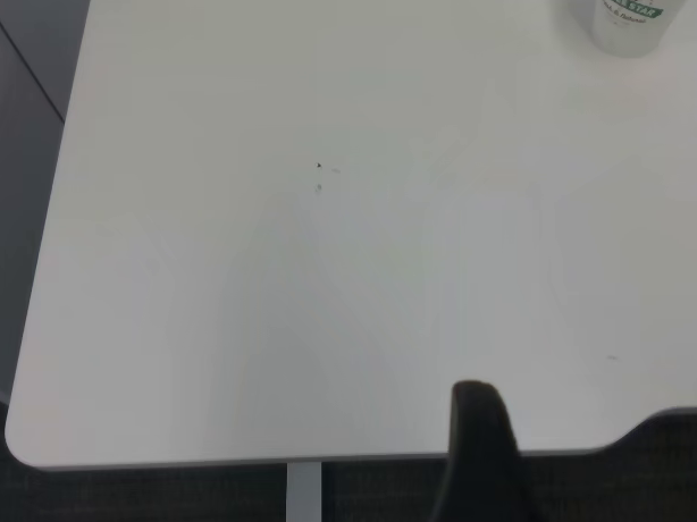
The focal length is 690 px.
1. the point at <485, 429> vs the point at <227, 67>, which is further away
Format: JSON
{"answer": "point at <227, 67>"}
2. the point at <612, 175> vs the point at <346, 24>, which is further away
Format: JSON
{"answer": "point at <346, 24>"}
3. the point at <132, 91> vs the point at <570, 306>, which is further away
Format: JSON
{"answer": "point at <132, 91>"}
